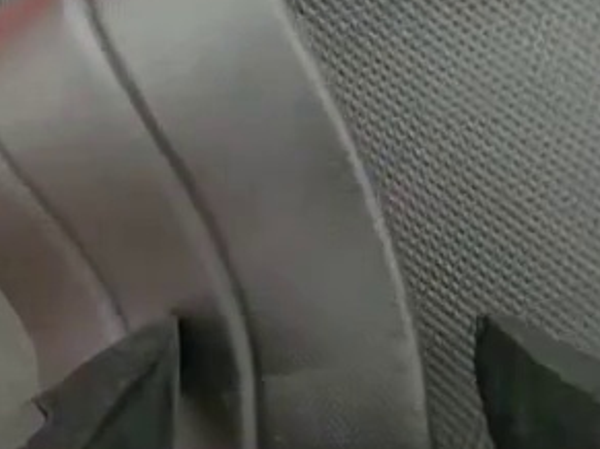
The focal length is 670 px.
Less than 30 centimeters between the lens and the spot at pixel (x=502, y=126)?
Yes
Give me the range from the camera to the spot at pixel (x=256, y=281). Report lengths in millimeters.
102
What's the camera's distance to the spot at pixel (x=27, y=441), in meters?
0.062
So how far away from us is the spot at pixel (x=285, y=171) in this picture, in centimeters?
9.5
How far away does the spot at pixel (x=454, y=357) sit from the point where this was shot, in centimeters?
12.0
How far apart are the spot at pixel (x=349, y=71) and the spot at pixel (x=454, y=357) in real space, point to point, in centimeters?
5.4
